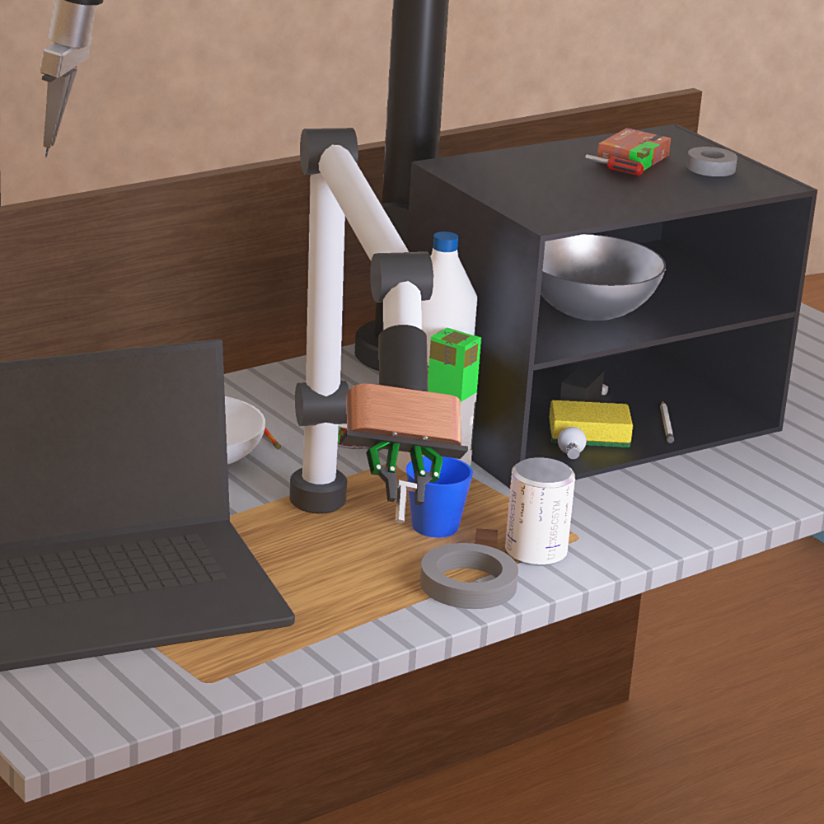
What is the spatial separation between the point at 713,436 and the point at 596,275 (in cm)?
26.6

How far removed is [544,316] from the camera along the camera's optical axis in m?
2.837

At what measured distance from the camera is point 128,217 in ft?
9.650

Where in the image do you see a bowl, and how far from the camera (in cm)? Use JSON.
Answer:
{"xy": [599, 268], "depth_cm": 292.1}

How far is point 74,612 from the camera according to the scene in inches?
94.88

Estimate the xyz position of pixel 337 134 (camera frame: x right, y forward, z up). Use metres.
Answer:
(-0.086, 2.531, 0.319)

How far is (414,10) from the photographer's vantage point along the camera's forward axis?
9.451 ft

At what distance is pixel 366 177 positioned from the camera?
3.162 metres

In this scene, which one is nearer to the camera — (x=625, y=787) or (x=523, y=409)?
(x=523, y=409)

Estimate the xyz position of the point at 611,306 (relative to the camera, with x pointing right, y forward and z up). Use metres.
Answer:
(0.253, 2.786, 0.133)

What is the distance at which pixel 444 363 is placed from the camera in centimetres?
267.2

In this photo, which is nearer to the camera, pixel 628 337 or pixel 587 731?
pixel 628 337

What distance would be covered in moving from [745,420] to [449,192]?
1.780ft

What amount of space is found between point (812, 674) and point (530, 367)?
5.396 ft

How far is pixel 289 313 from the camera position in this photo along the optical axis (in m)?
3.172

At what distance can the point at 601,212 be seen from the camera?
8.884ft

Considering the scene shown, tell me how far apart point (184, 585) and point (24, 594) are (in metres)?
0.178

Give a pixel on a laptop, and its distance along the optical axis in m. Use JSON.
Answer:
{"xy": [120, 507], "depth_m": 2.570}

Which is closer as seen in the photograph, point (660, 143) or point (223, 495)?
point (223, 495)
